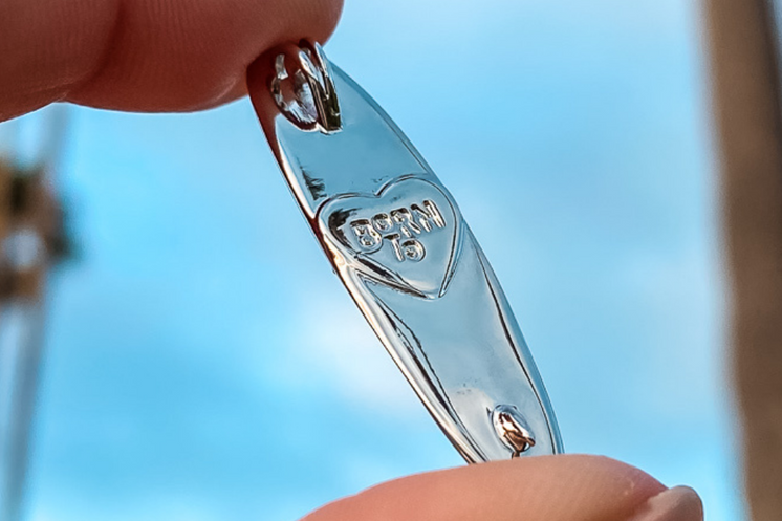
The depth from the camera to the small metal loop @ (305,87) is 175 mm.
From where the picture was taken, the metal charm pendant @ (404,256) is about 166 mm away.
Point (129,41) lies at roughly 168 mm from the camera.
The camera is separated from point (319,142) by 170 mm.
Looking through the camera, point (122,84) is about 171 mm away.
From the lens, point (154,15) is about 168 mm away.
